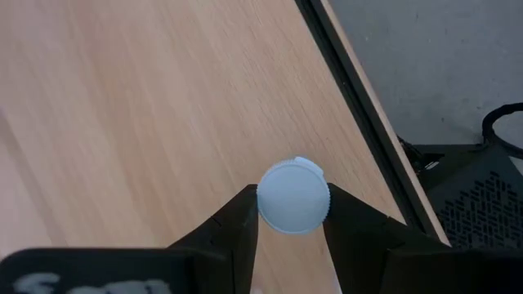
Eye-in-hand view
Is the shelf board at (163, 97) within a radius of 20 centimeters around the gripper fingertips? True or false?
True

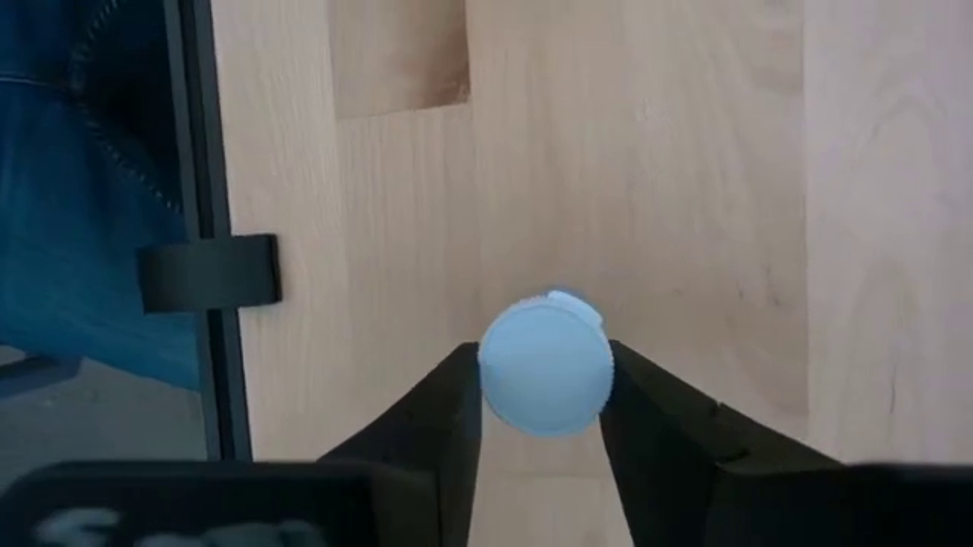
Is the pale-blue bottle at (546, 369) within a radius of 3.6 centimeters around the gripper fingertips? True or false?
True

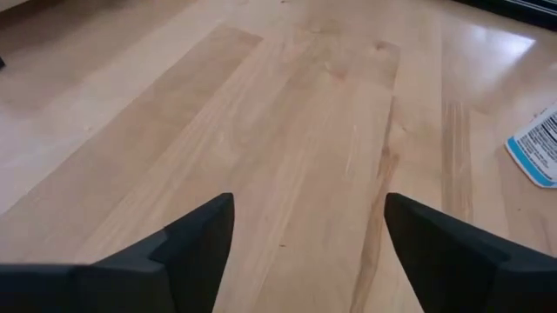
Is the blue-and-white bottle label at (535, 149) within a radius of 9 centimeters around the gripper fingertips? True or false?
False

